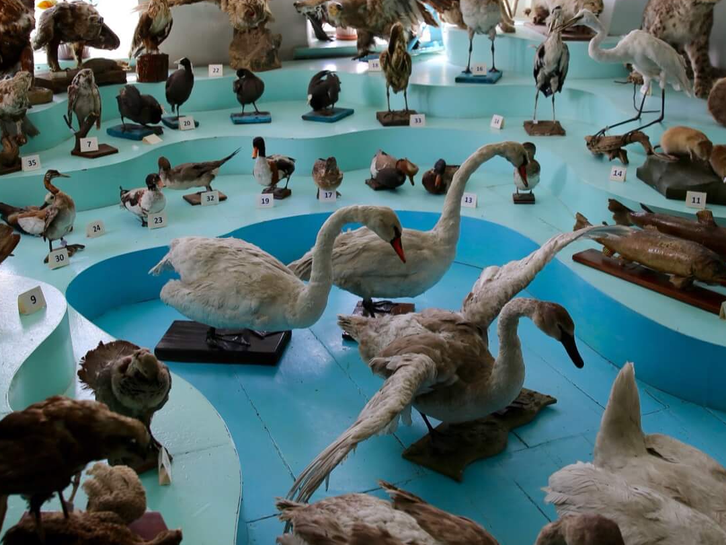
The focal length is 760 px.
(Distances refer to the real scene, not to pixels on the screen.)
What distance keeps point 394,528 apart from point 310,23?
6.55m

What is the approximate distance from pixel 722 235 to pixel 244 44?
4.46 metres

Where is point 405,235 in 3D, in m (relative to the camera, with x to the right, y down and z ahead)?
(0.21, -0.18, 3.66)

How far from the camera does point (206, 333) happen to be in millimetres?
3989

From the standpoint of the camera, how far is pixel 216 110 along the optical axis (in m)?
6.43

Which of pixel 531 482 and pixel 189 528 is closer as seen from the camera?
pixel 189 528

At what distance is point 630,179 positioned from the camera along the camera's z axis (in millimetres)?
4521

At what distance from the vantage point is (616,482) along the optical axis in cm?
231

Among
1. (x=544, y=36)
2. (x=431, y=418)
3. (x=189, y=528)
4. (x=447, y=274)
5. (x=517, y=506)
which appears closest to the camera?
(x=189, y=528)

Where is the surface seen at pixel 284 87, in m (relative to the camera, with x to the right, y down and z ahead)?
(-0.68, -1.63, 6.67)

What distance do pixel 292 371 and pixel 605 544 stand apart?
7.40 feet

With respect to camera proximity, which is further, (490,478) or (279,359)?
(279,359)

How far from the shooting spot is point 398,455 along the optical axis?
10.5ft

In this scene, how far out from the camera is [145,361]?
7.85 ft

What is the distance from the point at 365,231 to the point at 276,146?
1.93 m

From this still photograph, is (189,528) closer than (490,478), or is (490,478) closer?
(189,528)

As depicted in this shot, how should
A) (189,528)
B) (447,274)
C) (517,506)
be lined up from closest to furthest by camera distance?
1. (189,528)
2. (517,506)
3. (447,274)

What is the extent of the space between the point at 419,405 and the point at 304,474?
78 centimetres

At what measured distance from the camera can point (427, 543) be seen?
2.02 m

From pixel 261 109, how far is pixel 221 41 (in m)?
1.12

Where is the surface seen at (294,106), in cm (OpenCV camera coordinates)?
(-57, -142, 647)

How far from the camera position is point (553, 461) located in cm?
310

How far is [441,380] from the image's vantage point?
9.48 ft
